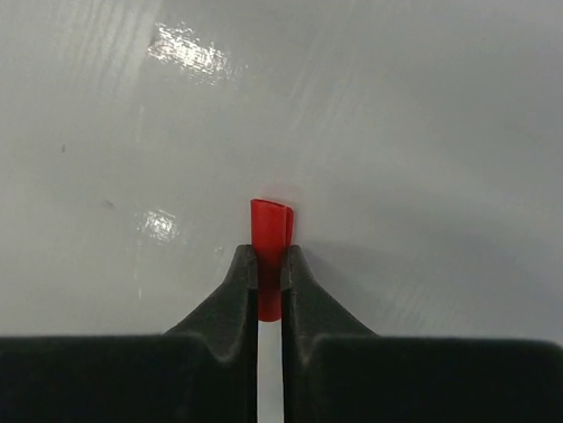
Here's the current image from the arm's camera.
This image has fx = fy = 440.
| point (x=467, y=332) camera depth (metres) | 0.15 |
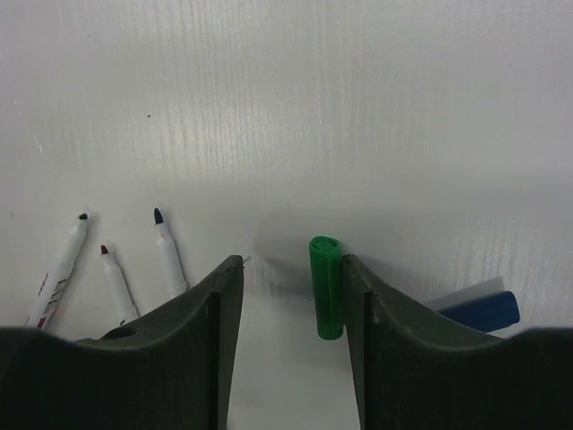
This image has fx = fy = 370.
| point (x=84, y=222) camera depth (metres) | 0.18 |
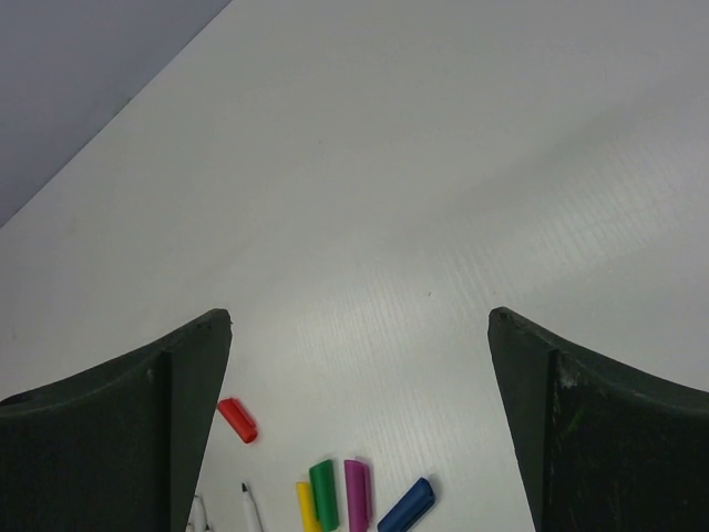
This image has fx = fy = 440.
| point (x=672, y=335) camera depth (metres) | 0.20 |
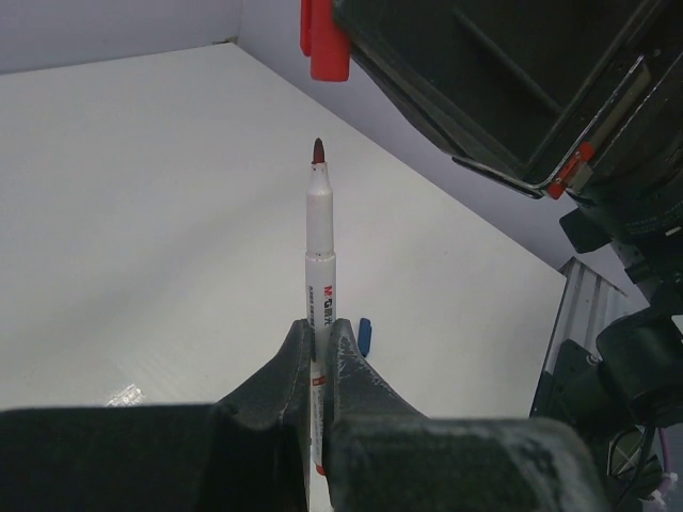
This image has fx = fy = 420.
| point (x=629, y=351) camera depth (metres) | 0.36 |
